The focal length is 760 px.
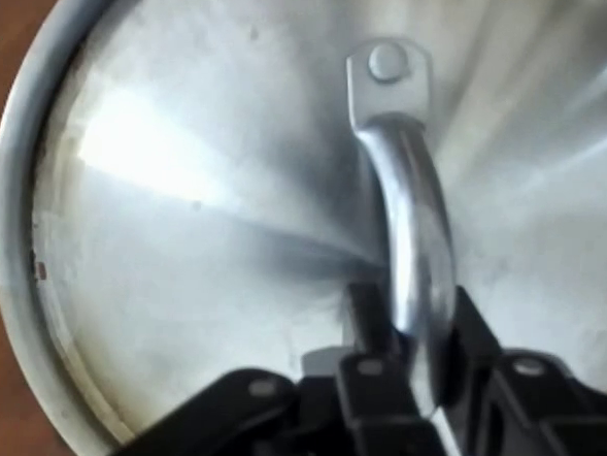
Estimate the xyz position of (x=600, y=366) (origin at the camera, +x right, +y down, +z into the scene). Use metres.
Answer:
(0.077, 0.036, 0.200)

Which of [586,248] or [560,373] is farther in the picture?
[586,248]

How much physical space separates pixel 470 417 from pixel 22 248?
118 millimetres

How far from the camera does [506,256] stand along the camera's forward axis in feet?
0.626

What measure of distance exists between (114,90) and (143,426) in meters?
0.089

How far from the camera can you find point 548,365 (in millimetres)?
130

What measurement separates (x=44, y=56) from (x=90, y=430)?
97 millimetres

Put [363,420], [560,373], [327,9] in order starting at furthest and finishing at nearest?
[327,9] > [560,373] > [363,420]

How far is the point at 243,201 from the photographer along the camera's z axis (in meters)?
0.186

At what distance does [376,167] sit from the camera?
172mm

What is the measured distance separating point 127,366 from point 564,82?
0.132m

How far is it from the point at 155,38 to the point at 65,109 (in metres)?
0.029

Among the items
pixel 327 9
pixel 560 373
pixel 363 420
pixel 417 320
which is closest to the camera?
pixel 363 420

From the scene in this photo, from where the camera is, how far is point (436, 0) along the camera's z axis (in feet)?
0.590

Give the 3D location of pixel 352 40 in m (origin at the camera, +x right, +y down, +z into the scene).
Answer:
(0.011, -0.044, 0.180)

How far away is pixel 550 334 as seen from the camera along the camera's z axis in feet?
0.644

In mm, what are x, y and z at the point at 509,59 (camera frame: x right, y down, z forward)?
(49, -40, 185)

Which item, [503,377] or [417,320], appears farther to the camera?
[417,320]

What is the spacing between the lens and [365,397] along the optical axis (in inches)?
4.63

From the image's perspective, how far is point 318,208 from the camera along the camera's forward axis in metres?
0.185

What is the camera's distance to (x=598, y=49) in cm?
18.8

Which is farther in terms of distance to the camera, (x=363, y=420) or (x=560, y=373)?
(x=560, y=373)

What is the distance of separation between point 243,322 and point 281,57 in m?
0.066
